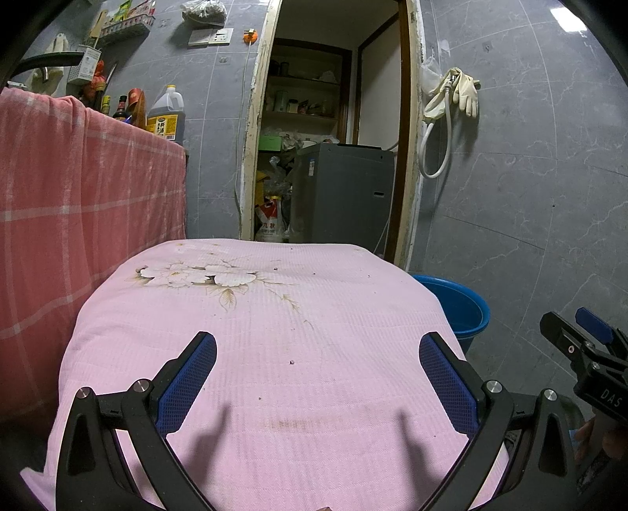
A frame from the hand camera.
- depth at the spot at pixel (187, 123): 0.660 m
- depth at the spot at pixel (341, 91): 1.813 m
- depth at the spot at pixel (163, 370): 0.074 m
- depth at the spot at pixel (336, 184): 1.261 m
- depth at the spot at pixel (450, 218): 0.924 m
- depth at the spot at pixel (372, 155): 1.272 m
